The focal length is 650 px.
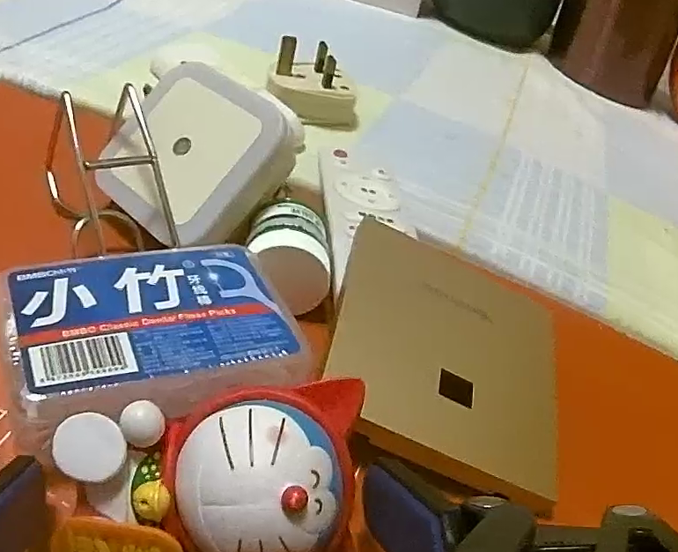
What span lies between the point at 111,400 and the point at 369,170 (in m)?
0.196

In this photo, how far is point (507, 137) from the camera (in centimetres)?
41.7

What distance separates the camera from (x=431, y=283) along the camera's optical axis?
237 mm

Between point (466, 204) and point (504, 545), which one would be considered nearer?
point (504, 545)

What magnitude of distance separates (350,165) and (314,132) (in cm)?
4.6

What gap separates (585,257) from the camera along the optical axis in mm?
328

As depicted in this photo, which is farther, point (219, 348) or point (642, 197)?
point (642, 197)

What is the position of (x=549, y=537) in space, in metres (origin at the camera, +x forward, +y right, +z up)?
(0.092, 0.034, -0.038)

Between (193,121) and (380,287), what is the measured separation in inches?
3.76

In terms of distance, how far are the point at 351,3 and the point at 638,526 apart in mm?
556

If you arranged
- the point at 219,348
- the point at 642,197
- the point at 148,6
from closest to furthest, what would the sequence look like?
1. the point at 219,348
2. the point at 642,197
3. the point at 148,6

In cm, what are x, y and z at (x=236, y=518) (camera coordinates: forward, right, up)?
(12.9, -2.0, -5.0)

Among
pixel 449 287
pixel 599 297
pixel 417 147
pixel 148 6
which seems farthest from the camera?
pixel 148 6

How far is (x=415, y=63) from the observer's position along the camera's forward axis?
0.481 m

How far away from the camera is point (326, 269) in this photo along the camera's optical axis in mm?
229

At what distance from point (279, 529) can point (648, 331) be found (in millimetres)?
234

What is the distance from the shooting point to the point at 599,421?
0.240 m

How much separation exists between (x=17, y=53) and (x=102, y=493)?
32.6cm

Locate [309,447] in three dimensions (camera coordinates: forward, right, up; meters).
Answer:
(0.134, -0.006, -0.035)

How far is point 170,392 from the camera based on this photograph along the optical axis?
16.3 centimetres

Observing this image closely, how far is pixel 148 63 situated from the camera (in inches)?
14.94

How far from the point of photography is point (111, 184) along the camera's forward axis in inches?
9.68

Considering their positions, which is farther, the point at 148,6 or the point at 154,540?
the point at 148,6
